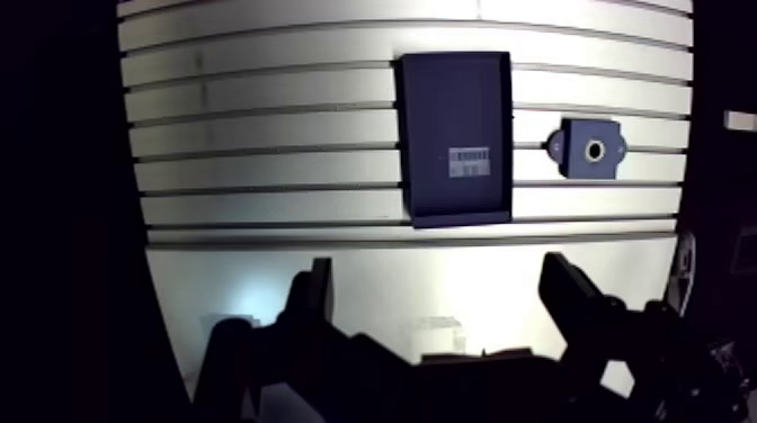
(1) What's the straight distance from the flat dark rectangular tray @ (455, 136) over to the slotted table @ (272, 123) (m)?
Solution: 0.224 m
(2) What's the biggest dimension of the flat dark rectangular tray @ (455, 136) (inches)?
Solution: 8.2 in
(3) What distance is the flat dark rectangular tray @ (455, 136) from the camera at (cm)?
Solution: 50.6 cm
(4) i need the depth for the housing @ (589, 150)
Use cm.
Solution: 49.3 cm
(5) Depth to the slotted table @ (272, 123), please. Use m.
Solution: 0.517 m
